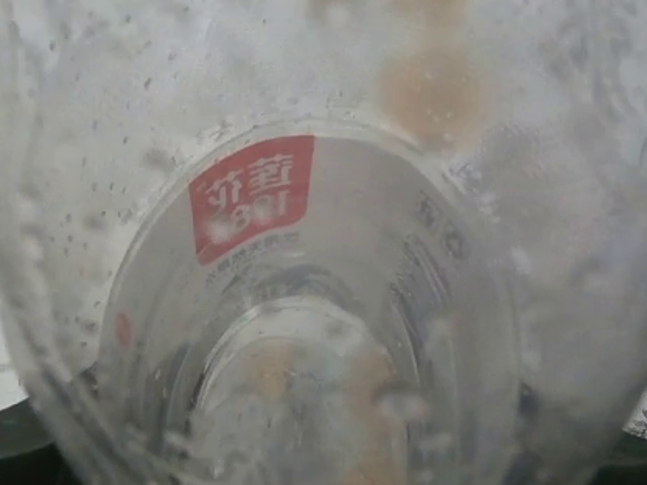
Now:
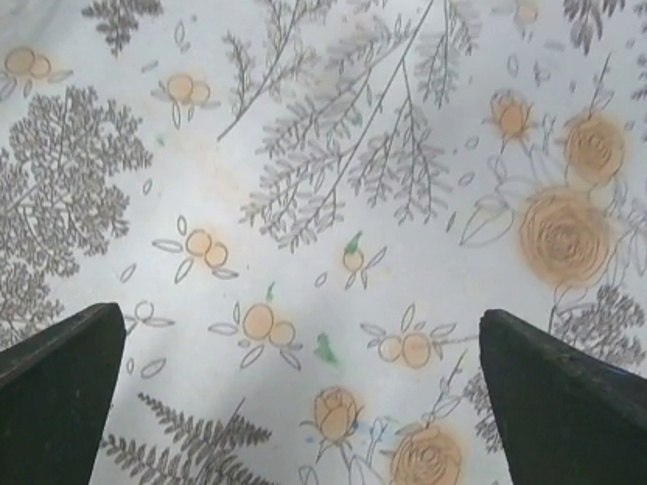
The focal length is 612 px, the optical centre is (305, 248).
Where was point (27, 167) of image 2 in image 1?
out of view
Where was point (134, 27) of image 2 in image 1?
out of view
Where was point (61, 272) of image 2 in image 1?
out of view
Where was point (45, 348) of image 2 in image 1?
on the gripper
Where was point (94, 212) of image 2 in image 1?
out of view
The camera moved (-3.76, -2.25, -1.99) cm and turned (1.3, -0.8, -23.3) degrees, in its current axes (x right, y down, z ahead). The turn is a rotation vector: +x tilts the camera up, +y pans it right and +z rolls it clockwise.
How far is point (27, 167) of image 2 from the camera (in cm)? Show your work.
Match in image 1: out of view, so can't triangulate
Estimated depth ≈ 22.3 cm
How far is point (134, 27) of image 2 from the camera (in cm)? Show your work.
Match in image 1: out of view, so can't triangulate
Estimated depth ≈ 23.5 cm
